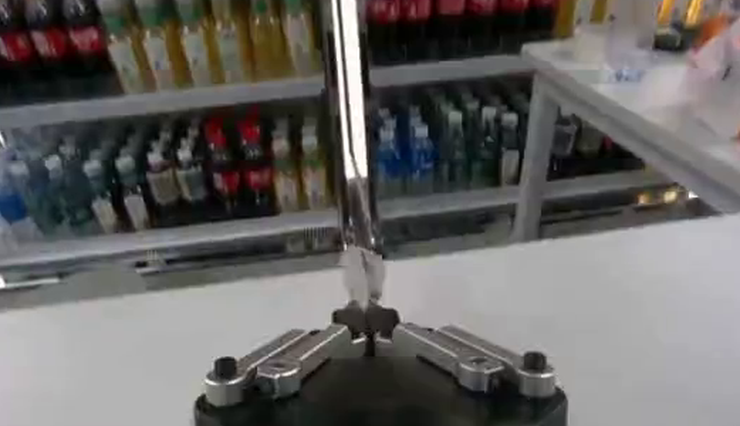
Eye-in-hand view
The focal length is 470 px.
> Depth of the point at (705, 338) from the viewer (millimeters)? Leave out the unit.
287
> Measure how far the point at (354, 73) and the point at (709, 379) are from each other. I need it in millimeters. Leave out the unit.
783
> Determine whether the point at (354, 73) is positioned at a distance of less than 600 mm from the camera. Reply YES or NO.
NO
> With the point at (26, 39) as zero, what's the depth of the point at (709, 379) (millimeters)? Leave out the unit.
-638
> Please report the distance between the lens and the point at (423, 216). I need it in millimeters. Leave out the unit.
1147
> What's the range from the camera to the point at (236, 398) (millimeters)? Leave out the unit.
130
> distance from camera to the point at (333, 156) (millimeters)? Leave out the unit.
1116
